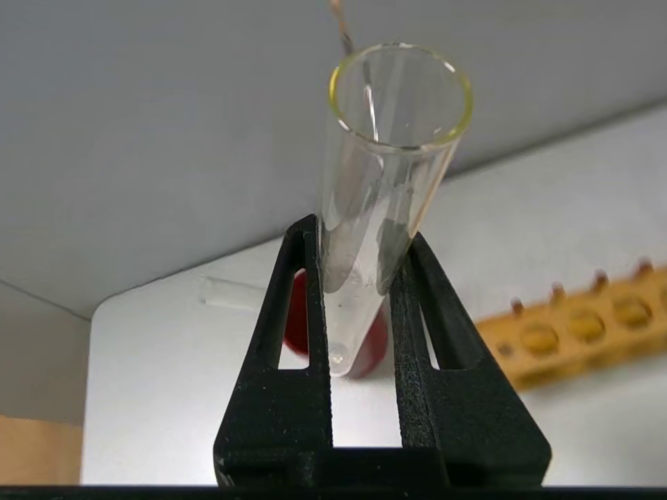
Measured from the camera, the spot at pixel (529, 155) is 0.463 m away.
The scene depth at the spot at pixel (513, 178) is 0.456 m.
From the viewpoint of this photo, the spot at pixel (560, 269) is 0.404 m away.
The z-distance from the camera to the spot at pixel (75, 266) is 0.469 m.
The additional distance from the camera to the spot at pixel (313, 192), beyond the spot at pixel (169, 95), is 0.132 m.
